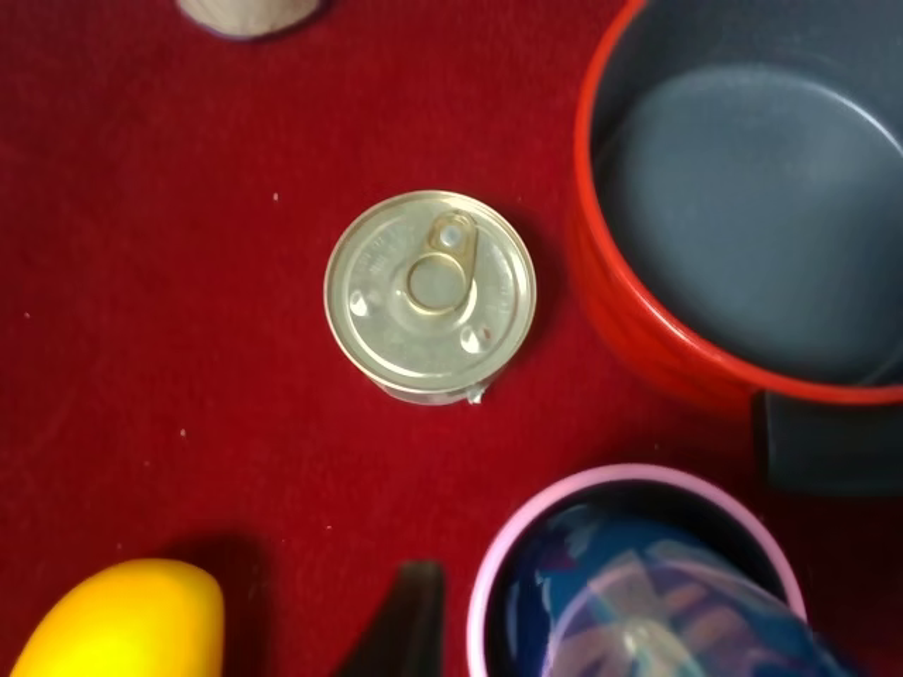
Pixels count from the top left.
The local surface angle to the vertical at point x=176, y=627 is 53 degrees.
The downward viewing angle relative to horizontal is 75 degrees.
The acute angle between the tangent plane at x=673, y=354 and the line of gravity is 3 degrees.
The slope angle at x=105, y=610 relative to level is 30 degrees.
